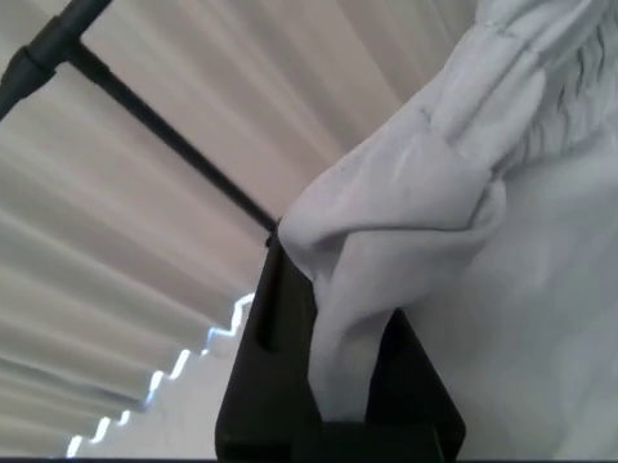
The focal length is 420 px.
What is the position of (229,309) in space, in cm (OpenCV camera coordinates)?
(-32.1, 31.3, 165.1)

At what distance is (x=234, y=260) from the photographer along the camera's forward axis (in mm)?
1527

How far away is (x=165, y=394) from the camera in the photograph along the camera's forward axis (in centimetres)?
165.7

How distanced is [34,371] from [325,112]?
136.4 cm

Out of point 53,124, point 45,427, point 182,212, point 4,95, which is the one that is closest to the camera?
point 4,95

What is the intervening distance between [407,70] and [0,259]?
1345 millimetres

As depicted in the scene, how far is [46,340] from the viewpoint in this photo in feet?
4.51

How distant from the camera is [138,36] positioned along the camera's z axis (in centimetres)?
98.7

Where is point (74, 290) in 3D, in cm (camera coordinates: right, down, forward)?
(-77.3, 19.3, 130.5)

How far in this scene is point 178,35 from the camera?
101.8 cm

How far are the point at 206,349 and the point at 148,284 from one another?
1.351 ft

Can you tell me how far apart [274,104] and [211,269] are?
64.4cm

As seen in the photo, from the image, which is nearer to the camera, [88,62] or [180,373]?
[88,62]

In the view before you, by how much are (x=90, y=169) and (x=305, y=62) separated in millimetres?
679

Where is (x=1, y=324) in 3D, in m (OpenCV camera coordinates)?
(-1.006, 0.306, 1.274)

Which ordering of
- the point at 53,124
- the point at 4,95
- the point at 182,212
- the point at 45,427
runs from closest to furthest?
the point at 4,95 → the point at 53,124 → the point at 182,212 → the point at 45,427

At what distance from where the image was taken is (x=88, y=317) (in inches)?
54.58

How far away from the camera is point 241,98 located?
46.43 inches

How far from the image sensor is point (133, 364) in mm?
1593

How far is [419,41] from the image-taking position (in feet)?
4.06

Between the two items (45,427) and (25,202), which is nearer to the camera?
(25,202)

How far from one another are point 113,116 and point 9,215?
1.387 ft

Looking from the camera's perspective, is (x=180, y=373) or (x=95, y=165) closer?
(x=95, y=165)
